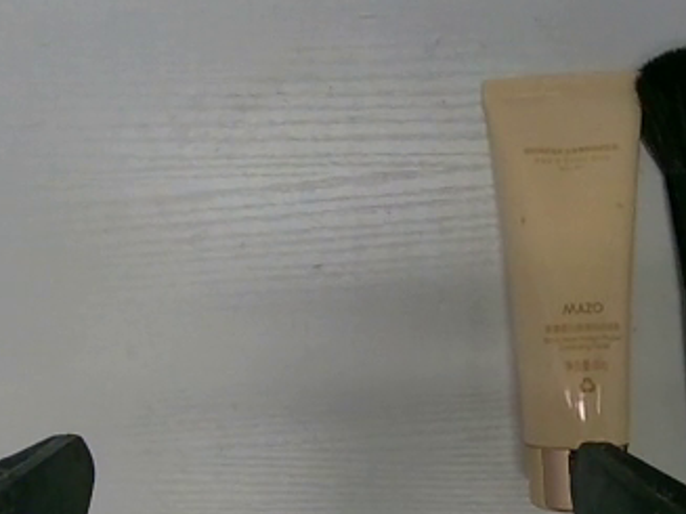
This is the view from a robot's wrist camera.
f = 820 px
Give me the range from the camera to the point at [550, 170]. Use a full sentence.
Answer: From the lens, the point at [550, 170] is about 27.1 cm away.
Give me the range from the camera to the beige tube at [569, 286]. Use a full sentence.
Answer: From the lens, the beige tube at [569, 286] is about 26.1 cm away.
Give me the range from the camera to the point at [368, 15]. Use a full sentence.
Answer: From the lens, the point at [368, 15] is about 28.8 cm away.
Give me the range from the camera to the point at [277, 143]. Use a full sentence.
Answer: From the lens, the point at [277, 143] is about 29.0 cm away.
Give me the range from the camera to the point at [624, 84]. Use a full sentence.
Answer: From the lens, the point at [624, 84] is about 27.7 cm away.
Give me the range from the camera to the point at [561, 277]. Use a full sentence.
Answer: From the lens, the point at [561, 277] is about 26.2 cm away.
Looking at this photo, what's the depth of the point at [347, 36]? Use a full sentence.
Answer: Measured from the camera, the point at [347, 36] is 28.8 cm away.
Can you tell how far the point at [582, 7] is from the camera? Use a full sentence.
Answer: From where the picture was taken, the point at [582, 7] is about 28.3 cm away.
